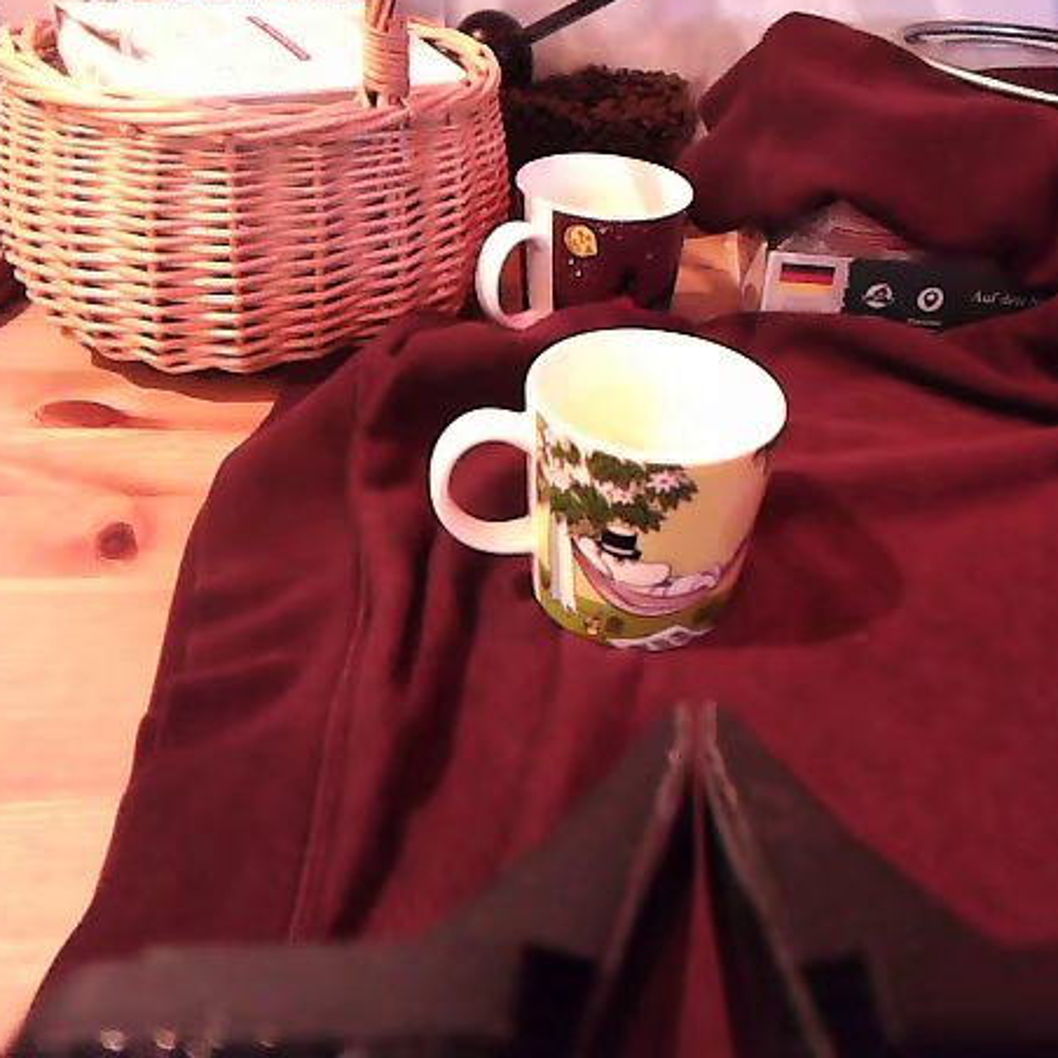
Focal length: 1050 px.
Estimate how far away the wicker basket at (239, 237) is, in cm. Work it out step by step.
Real size ~ 21.8 cm
Opposite edges: (0, 234), (496, 106)
Apparent size = sqrt((496 - 0)**2 + (234 - 106)**2) = 512 px
Distance = focal length * real size / apparent size = 1050 * 21.8 / 512 = 44.7 cm
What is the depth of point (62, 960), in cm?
24.6
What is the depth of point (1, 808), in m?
0.279
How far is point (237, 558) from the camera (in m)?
0.358
